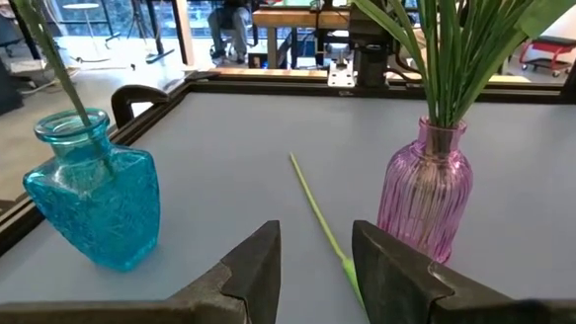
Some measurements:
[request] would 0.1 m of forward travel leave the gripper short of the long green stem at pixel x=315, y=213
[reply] yes
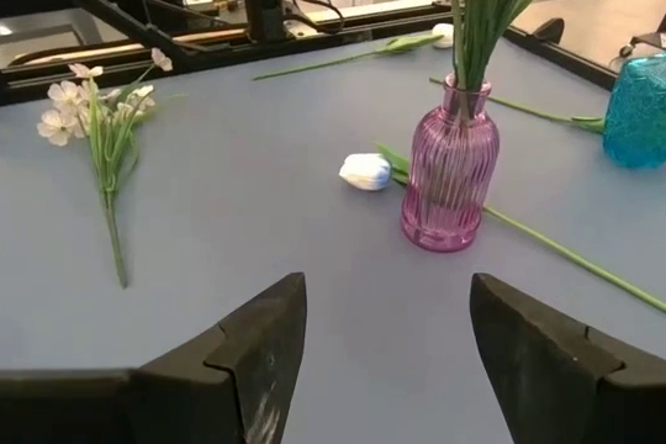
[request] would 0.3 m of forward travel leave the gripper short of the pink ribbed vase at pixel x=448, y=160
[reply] no
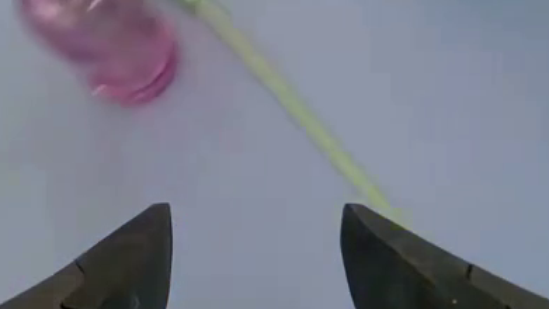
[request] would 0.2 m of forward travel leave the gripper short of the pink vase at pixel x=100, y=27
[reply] no
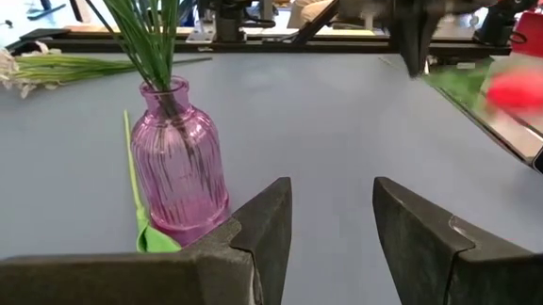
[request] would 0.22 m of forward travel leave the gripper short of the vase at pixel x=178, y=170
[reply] no
